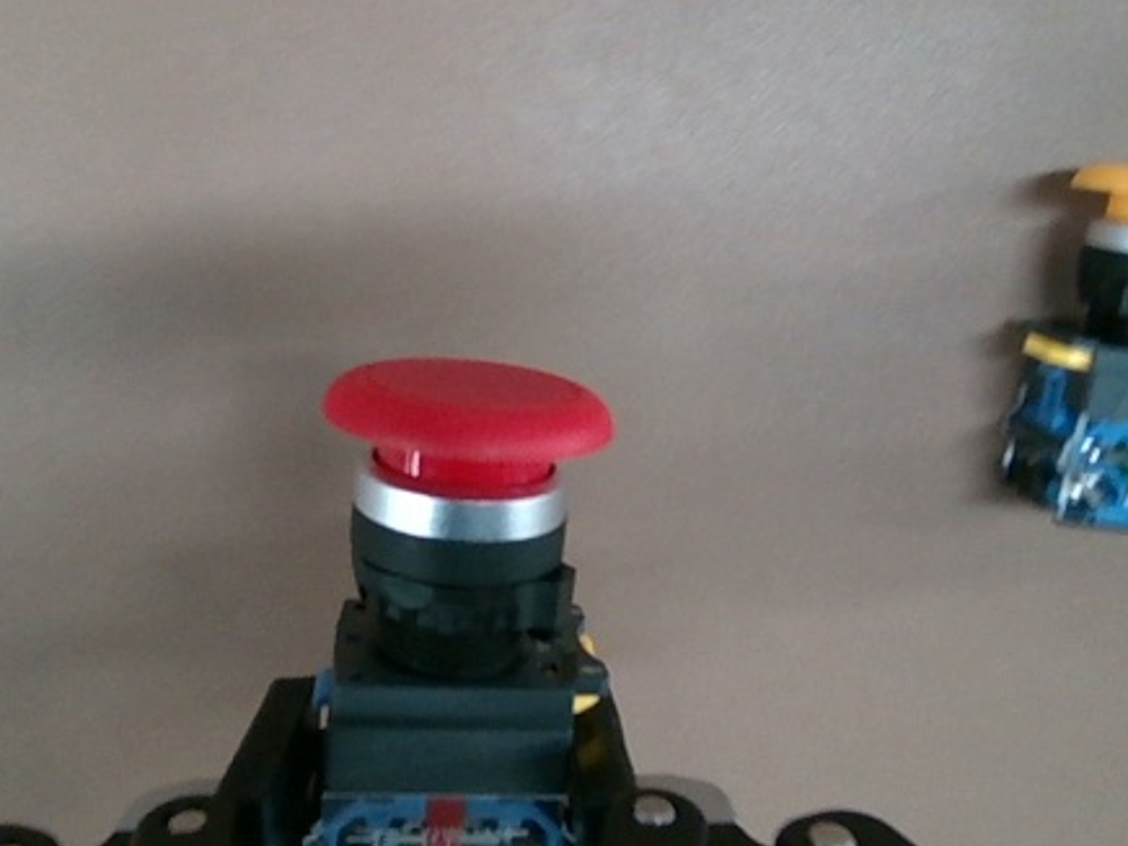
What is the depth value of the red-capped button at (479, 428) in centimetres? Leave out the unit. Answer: 12
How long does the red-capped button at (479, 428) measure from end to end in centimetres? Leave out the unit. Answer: 4
